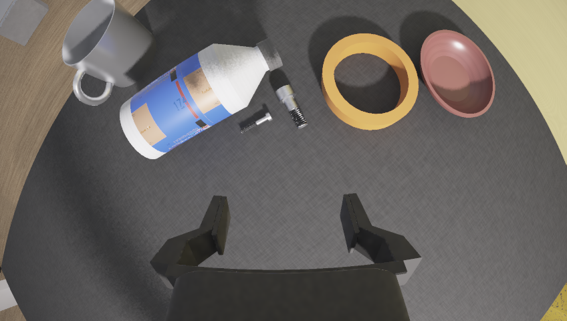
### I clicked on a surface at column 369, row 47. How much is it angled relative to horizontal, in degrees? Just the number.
90

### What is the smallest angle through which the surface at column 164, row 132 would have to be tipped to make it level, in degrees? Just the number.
52

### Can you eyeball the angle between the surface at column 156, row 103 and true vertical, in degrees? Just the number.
81

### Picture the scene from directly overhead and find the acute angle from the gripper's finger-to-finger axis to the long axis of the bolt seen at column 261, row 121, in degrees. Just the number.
27

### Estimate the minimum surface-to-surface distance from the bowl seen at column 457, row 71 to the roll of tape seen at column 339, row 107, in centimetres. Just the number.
0.6

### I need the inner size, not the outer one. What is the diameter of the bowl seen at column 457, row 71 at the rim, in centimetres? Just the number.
9.6

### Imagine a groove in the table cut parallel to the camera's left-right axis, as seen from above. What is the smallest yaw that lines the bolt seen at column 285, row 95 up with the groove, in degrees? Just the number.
63

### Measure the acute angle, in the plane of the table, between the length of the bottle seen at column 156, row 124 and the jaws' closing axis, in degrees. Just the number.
25

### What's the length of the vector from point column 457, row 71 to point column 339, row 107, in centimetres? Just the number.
16.2

